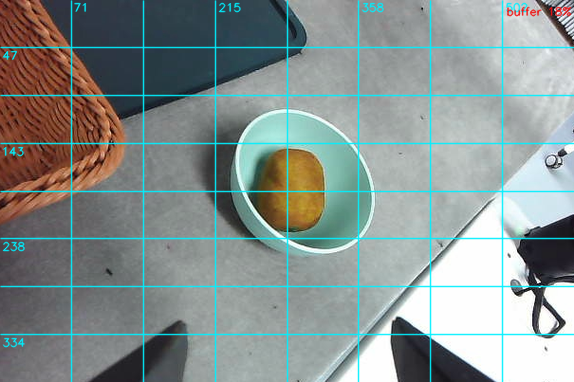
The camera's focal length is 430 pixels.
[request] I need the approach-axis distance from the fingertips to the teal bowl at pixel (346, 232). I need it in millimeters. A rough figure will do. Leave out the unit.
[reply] 219
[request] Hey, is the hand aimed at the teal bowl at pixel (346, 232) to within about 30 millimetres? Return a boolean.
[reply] False
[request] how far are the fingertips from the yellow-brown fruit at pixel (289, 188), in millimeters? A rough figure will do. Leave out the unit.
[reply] 215
